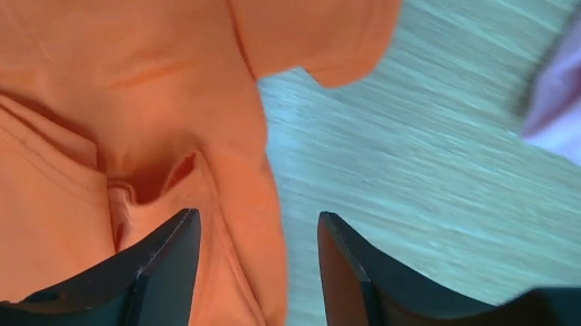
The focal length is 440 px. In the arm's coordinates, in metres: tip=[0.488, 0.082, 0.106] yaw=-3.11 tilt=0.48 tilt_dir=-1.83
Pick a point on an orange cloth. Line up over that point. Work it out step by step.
Orange cloth: pixel (92, 38)
Where the gripper would land: (234, 133)
Offset right in the picture ≈ -0.064 m
Offset up in the picture ≈ 0.049 m
Picture right, in the arm's axes = (cos(yaw), sin(yaw)) = (cos(-3.11), sin(-3.11)) = (-1.000, -0.032)
Picture up, in the arm's axes = (-sin(yaw), cos(yaw)) = (0.032, -1.000)
Move = offset right × picture right + offset up × picture up = -0.064 × (-1.000, -0.032) + 0.049 × (0.032, -1.000) = (0.066, -0.047) m
New position = tip + move = (0.488, 0.082) + (0.066, -0.047) = (0.554, 0.035) m
Distance to move = √(0.066² + (-0.047)²) = 0.081 m
Lined up already (within 0.02 m)? 0.081 ≥ 0.02, so no
